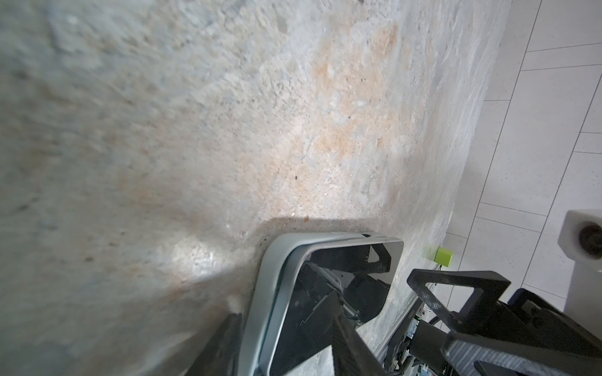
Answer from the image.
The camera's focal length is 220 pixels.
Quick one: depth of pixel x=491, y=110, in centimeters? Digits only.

59.9

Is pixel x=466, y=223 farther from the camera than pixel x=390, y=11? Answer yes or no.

Yes.

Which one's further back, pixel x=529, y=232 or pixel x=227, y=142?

pixel x=529, y=232

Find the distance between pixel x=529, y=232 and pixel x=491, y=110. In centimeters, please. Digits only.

29.2

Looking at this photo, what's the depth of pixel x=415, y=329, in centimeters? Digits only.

42.2

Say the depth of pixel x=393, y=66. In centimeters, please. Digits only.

16.2

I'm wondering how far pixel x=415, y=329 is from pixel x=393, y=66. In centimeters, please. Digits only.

44.5

